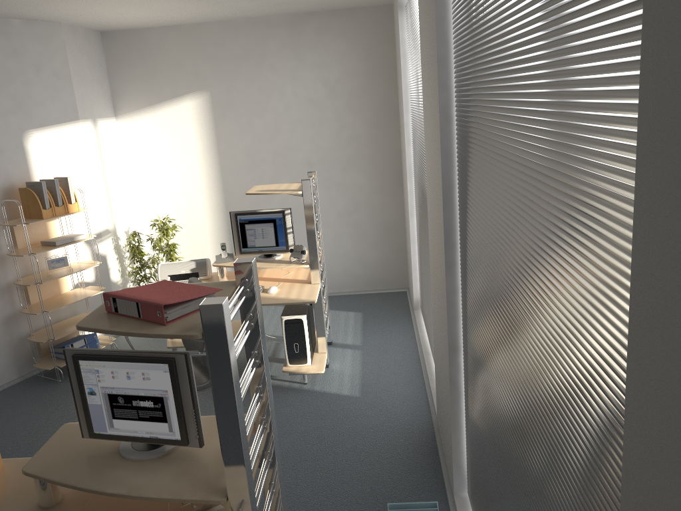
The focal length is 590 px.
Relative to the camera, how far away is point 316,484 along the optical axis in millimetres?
3395

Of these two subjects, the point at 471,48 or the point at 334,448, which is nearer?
the point at 471,48

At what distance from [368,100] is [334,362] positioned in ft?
9.13

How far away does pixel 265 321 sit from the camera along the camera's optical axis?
602 cm

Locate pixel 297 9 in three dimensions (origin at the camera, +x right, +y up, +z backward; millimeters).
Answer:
(-413, 2368, -5684)

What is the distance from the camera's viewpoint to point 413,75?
4.98m

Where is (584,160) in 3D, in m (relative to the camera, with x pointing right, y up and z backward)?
(0.44, 0.17, -1.06)

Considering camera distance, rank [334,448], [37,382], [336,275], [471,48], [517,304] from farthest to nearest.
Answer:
[336,275] → [37,382] → [334,448] → [471,48] → [517,304]

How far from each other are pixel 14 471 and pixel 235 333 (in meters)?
2.60

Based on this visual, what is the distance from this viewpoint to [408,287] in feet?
21.7

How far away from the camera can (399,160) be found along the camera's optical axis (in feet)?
20.5

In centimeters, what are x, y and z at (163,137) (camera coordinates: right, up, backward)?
(-189, 126, -630)

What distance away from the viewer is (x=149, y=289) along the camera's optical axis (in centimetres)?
211

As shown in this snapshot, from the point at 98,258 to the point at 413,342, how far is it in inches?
124

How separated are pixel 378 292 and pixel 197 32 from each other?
3337mm

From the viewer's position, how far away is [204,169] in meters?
6.37

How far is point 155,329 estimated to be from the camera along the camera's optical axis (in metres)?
1.86

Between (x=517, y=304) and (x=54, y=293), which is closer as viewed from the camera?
(x=517, y=304)

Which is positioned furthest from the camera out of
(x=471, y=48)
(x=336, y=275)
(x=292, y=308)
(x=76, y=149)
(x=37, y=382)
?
(x=336, y=275)

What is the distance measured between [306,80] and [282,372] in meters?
3.10

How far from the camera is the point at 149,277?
610 centimetres

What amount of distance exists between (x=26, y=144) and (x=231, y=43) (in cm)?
220

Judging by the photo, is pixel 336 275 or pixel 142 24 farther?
pixel 336 275
